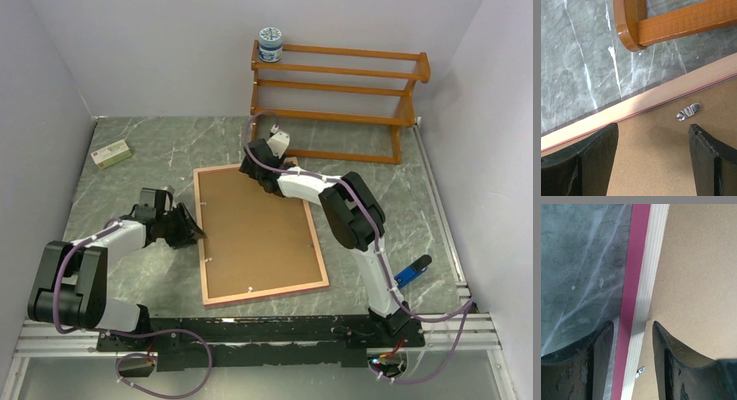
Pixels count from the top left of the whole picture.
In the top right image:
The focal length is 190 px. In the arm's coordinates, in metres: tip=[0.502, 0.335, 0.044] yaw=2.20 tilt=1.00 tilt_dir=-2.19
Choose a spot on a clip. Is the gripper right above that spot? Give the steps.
Clip: pixel (688, 111)
Spot straight below the gripper: (664, 126)
Offset right in the image ≈ 0.022 m
Offset up in the image ≈ 0.014 m
Image right, in the arm's axes = (cos(yaw), sin(yaw)) = (cos(2.20), sin(2.20)) = (-0.589, 0.808)
Image up, in the arm's axes = (-sin(yaw), cos(yaw)) = (-0.808, -0.589)
Move = offset right × image right + offset up × image up = 0.022 × (-0.589, 0.808) + 0.014 × (-0.808, -0.589) = (-0.024, 0.010) m
Goal = tip + move = (0.502, 0.335) + (-0.024, 0.010) = (0.478, 0.345) m
Length of the move = √((-0.024)² + 0.010²) = 0.026 m
Lined up (within 0.02 m)? 0.026 ≥ 0.02, so no
